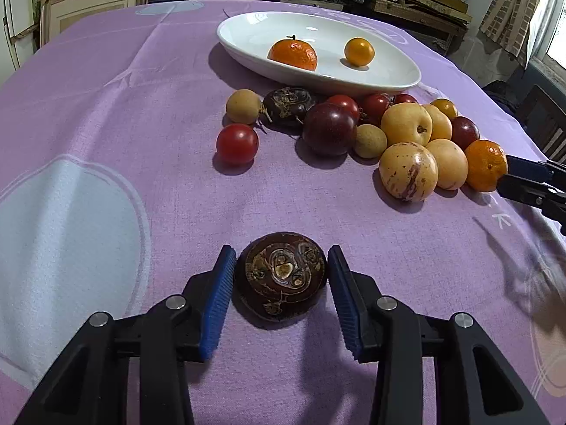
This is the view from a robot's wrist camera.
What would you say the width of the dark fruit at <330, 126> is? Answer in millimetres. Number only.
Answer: 37
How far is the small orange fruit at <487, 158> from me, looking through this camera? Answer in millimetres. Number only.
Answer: 178
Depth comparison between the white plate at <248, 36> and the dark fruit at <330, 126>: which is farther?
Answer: white plate
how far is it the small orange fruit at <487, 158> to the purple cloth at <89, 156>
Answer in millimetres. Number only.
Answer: 318
